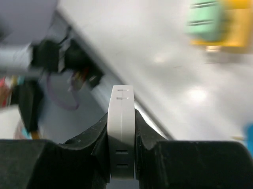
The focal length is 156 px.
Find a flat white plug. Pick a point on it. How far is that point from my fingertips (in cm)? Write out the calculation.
Where the fingertips would meet: at (123, 112), depth ≈ 14.9 cm
Flat white plug: at (122, 118), depth ≈ 10.1 cm
Ahead = object depth - fingertip depth = 10.1 - 14.9 = -4.8 cm
Right of the fingertips ≈ 0.1 cm
Down from the fingertips ≈ -0.2 cm
Distance = sqrt(ahead^2 + right^2 + down^2) = sqrt((-4.8)^2 + 0.1^2 + (-0.2)^2) = 4.8 cm
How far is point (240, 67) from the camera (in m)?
0.22
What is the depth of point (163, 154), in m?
0.04
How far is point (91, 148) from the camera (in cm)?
7.0
